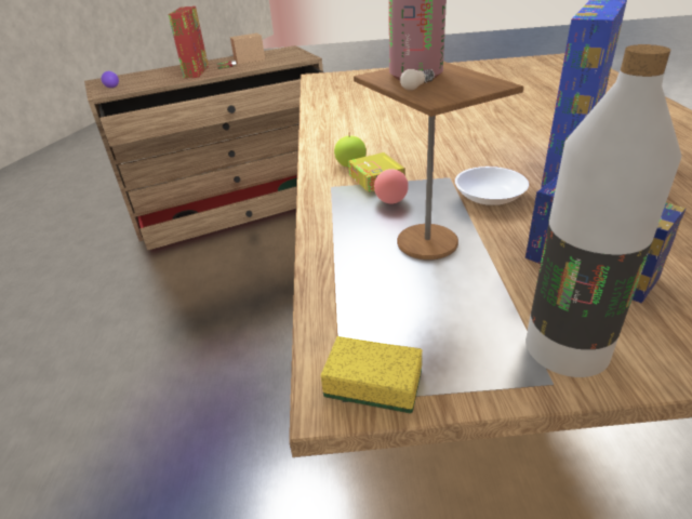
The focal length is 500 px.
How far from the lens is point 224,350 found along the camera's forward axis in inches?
57.18

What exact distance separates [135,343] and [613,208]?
142.6 centimetres

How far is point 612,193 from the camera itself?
393 mm

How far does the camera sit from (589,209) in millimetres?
410

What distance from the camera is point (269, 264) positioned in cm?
179.7

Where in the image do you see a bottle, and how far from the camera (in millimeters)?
(604, 218), 407 millimeters

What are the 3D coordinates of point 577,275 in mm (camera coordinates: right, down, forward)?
(210, 14, 446)

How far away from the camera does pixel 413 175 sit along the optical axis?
91.8 centimetres

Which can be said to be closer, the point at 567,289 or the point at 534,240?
the point at 567,289

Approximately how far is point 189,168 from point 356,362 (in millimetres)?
1600

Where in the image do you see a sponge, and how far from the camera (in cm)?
[372, 373], 49.1 cm

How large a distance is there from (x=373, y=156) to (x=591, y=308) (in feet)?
1.820

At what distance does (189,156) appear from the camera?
1.887 meters

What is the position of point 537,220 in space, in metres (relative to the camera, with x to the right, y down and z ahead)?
(0.250, -0.051, 0.644)

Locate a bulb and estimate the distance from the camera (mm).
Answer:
(415, 78), 554 mm

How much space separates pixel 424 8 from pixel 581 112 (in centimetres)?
34.9

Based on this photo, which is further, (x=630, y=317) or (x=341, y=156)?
(x=341, y=156)

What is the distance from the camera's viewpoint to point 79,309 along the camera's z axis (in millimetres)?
1653

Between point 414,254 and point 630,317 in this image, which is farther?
point 414,254

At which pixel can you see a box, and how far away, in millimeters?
(371, 169), 881 millimeters

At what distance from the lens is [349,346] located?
1.715 ft
